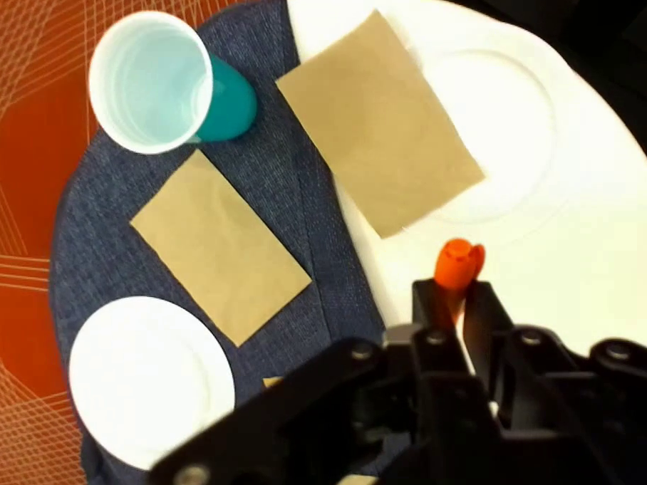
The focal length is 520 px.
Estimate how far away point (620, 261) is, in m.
0.427
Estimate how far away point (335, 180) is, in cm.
46.5
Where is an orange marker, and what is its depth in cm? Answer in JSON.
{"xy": [461, 258], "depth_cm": 15.5}
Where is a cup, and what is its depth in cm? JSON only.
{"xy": [172, 98], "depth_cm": 45.3}
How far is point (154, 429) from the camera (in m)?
0.542
